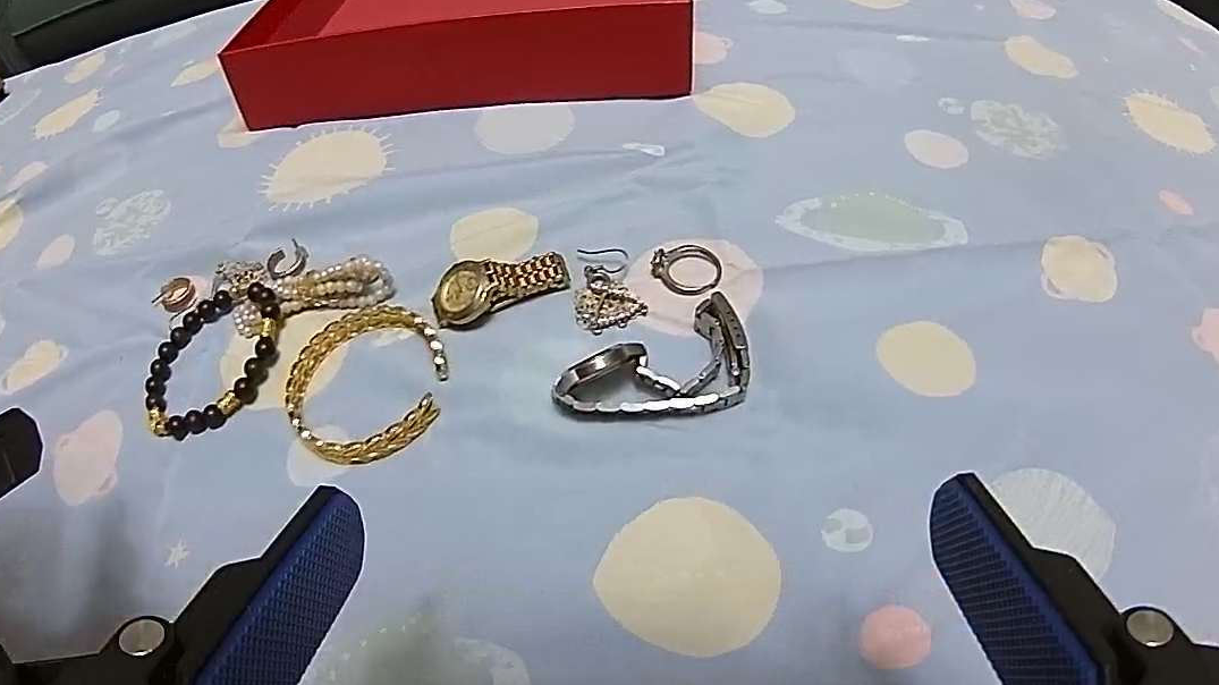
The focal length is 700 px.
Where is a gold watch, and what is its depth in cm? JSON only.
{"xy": [473, 288], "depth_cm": 23.2}
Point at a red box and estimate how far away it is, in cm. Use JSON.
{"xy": [404, 43], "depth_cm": 29.9}
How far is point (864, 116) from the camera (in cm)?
31.0
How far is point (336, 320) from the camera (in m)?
0.233
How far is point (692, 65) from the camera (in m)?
0.312
